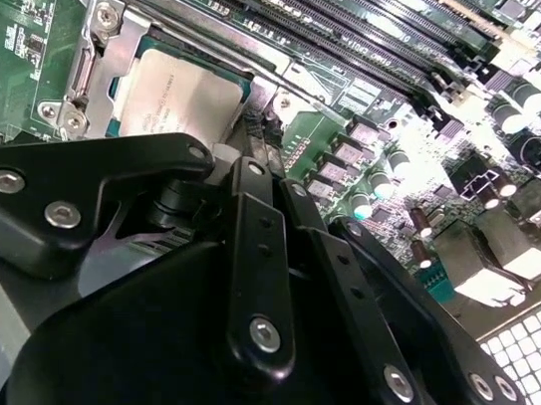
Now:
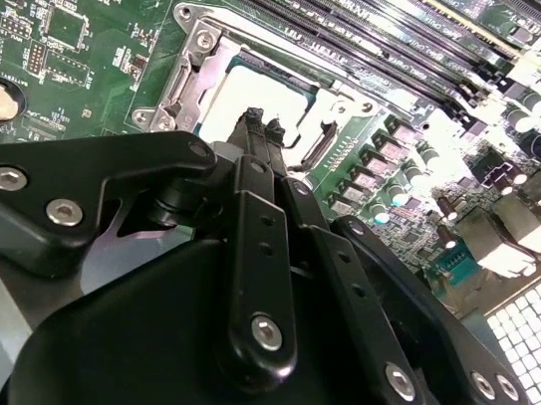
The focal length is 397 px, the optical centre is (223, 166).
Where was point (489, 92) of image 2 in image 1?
[469, 82]
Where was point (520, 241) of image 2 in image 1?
[506, 265]
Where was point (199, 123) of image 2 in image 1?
[114, 119]
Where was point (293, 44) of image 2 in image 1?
[219, 20]
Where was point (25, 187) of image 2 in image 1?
on the gripper
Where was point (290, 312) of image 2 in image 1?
on the gripper
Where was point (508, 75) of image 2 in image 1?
[492, 61]
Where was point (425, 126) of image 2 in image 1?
[392, 124]
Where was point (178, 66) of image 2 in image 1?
[79, 48]
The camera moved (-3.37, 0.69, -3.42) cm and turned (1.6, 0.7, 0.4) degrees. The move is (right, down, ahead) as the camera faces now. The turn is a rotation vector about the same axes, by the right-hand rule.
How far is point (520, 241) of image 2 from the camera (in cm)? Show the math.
Match in image 1: (506, 265)
Lens distortion: small
Corrected for the turn = (506, 265) rotated by (-1.6, -0.7, -0.4) degrees = (501, 274)
Disparity in y = 274 - 241 = 33 px
Pixels from centre = 274 - 166 = 108 px
Depth = (focal length · move down - pixels from centre · move ahead) / disparity = (397 · 0.69 - 108 · (-3.42)) / 33 = (273.93 - (-369.36)) / 33 = 643.29 / 33 = 19.5 cm
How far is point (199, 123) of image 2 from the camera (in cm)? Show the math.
Match in image 1: (114, 119)
Lens distortion: small
Corrected for the turn = (114, 119) rotated by (-1.6, -0.7, -0.4) degrees = (109, 131)
Disparity in x = 109 - 199 = -90 px
Pixels from centre = 109 - 223 = -114 px
Depth = (focal length · move right - pixels from centre · move ahead) / disparity = (397 · (-3.37) - (-114) · (-3.42)) / (-90) = (-1337.89 - 389.88) / (-90) = -1727.77 / (-90) = 19.2 cm
